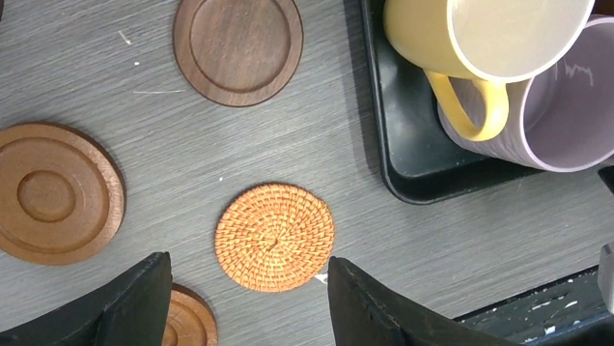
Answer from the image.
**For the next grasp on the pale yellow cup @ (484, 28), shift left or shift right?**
right

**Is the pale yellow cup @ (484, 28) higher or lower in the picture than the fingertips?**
higher

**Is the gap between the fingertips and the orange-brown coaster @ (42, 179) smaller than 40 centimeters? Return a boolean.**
true

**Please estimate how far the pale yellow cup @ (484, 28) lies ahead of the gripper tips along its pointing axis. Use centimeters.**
about 14.4 centimeters

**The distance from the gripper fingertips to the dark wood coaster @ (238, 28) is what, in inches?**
about 7.6 inches

